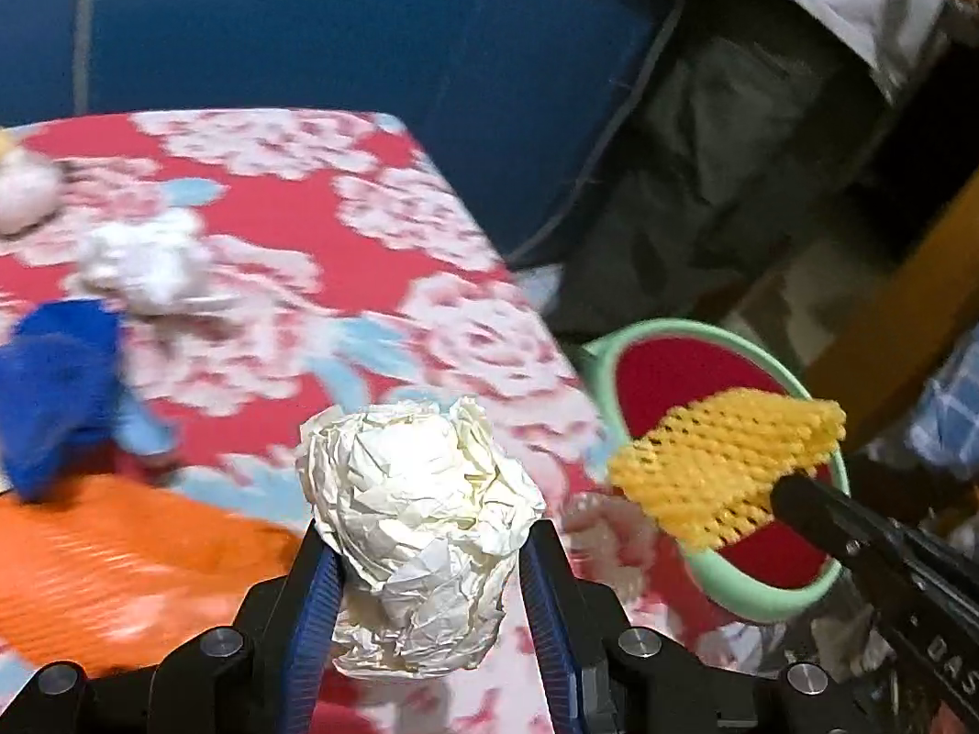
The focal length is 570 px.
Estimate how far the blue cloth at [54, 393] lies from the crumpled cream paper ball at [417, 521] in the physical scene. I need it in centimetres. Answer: 13.4 cm.
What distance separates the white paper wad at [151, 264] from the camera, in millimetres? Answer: 207 mm.
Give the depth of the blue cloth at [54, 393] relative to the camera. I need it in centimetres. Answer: 15.3 cm.
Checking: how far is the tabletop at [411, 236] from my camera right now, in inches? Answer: 13.6 in.
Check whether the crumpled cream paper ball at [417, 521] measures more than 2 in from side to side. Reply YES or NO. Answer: NO.
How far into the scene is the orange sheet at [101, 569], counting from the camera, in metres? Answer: 0.139 m.
